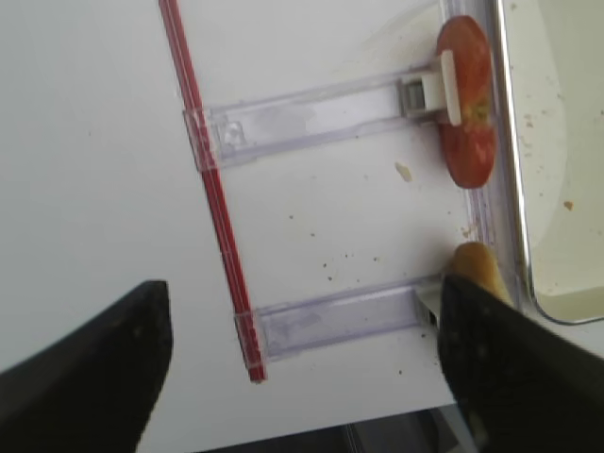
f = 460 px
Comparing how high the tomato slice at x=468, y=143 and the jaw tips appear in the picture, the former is higher.
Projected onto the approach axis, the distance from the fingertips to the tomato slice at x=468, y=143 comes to 0.138 meters.
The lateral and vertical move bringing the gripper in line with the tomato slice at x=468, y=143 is 0.088 meters right and 0.010 meters up.
